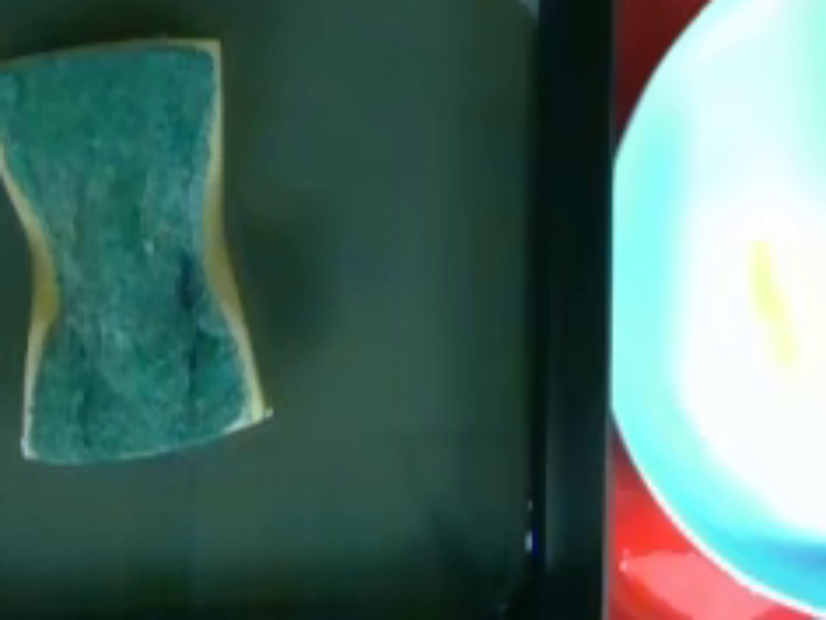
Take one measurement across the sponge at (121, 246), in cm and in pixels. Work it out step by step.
True size ≈ 9.3 cm
Edge pixels: (94, 47), (150, 457)
Size in pixels = √((150 − 94)² + (457 − 47)²) = 414 px
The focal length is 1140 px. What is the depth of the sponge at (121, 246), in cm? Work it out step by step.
Depth = focal length × true size ÷ size in pixels = 1140 × 9.3 ÷ 414 = 25.6 cm
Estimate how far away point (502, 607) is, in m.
0.294
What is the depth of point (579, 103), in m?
0.273
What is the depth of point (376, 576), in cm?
29.2
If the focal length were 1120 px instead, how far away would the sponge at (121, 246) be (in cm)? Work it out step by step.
Depth = focal length × true size ÷ size in pixels = 1120 × 9.3 ÷ 414 = 25.2 cm
